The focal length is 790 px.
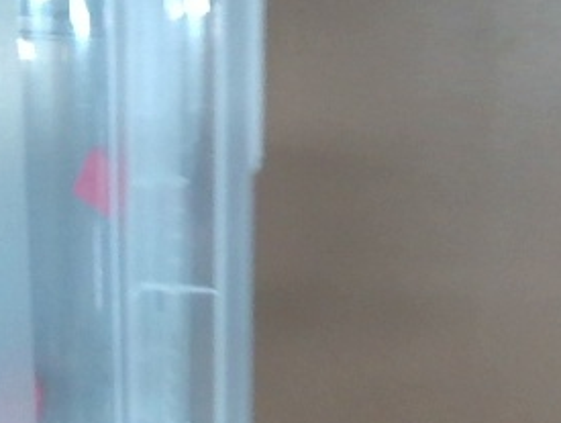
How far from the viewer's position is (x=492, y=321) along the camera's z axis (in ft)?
1.614

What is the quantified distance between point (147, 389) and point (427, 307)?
20.1 centimetres

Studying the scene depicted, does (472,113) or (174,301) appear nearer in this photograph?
(174,301)

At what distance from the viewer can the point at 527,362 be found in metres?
0.493

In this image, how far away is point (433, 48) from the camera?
1.540ft

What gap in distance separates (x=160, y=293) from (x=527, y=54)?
260mm

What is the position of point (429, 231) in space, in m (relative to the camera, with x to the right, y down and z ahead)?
(0.094, 0.013, 0.489)

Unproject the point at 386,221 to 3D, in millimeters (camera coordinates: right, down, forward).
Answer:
(67, 6, 492)

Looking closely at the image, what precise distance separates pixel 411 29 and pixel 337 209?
11.8 cm

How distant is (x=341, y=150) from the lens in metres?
0.488

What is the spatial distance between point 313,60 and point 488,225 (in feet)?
0.487

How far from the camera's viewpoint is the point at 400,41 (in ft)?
1.547

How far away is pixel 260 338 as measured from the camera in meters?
0.517

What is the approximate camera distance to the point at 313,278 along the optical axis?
505mm

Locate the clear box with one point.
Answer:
(192, 248)

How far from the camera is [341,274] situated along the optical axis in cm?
50.2
